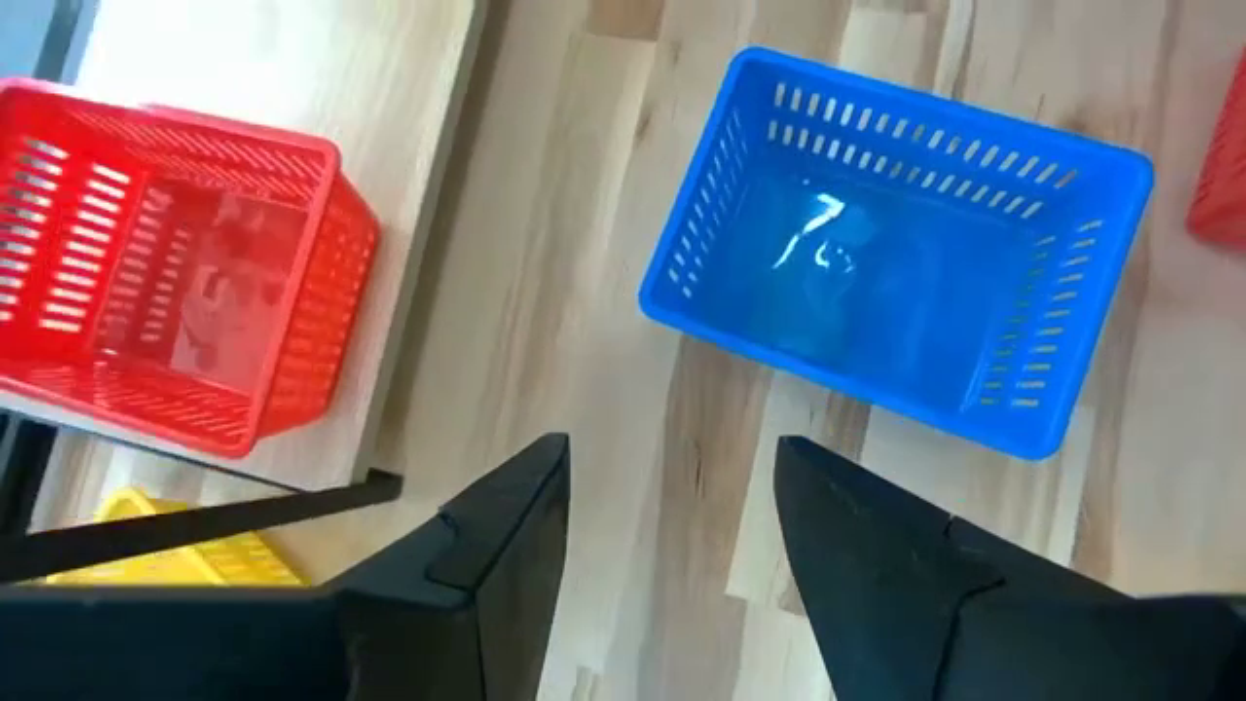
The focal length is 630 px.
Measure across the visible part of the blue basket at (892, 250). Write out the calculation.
Actual span: about 15.3 cm
Opposite edges: (690, 167), (1105, 314)
Span in the image = sqrt((1105 - 690)^2 + (314 - 167)^2) = 440 px
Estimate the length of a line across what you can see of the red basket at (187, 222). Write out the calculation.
Actual span: about 11.4 cm
Opposite edges: (135, 428), (198, 115)
Span in the image = sqrt((198 - 135)^2 + (428 - 115)^2) = 319 px
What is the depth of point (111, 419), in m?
0.217
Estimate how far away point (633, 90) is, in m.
0.313
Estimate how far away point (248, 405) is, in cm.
26.8
